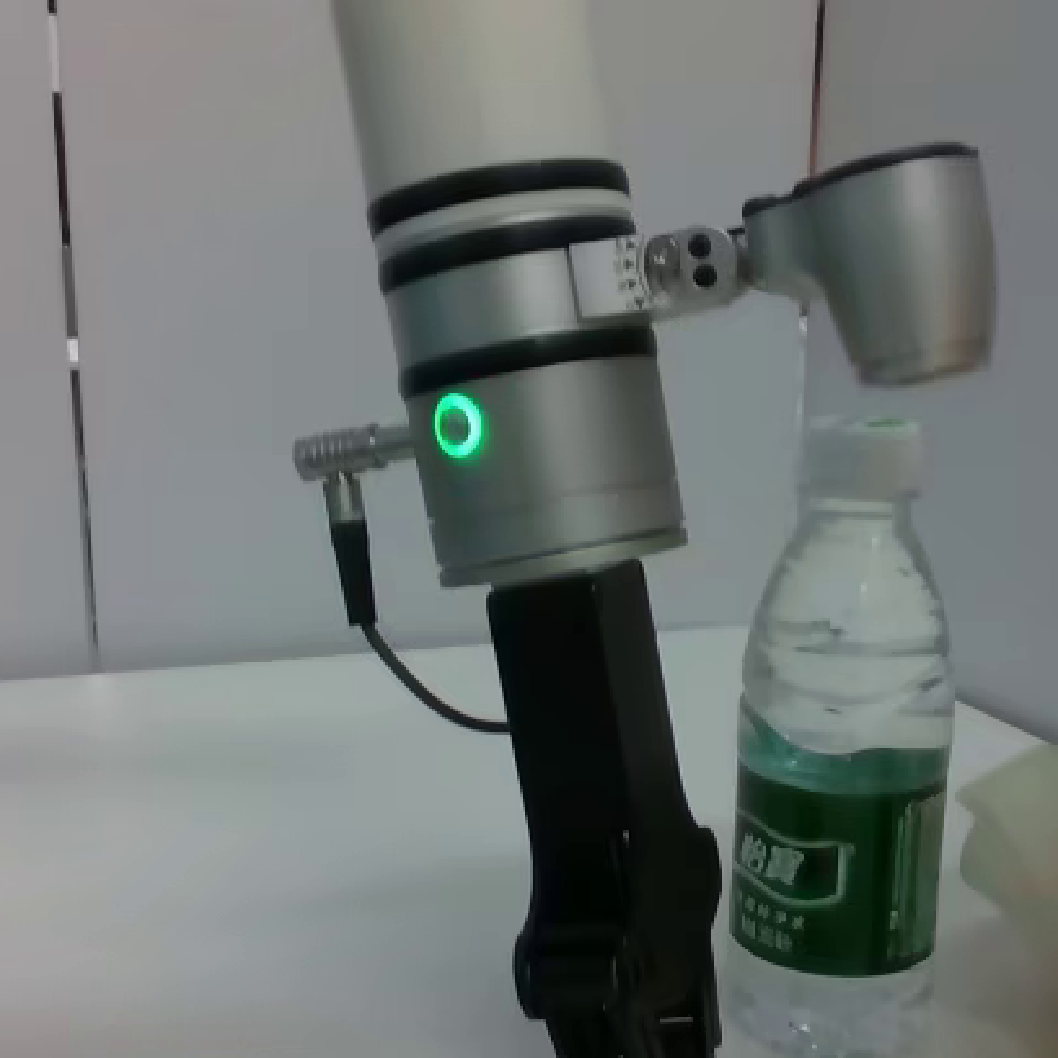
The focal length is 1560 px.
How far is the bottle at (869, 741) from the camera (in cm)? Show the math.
Actual size ≈ 5.6 cm
Edges: (741, 732), (948, 747)
Apparent size = √((948 - 741)² + (747 - 732)²) = 208 px
Depth = focal length · actual size / apparent size = 1560 · 5.6 / 208 = 42.0 cm
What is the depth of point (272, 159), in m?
0.782
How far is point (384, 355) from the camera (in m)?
0.827
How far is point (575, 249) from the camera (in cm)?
31.4
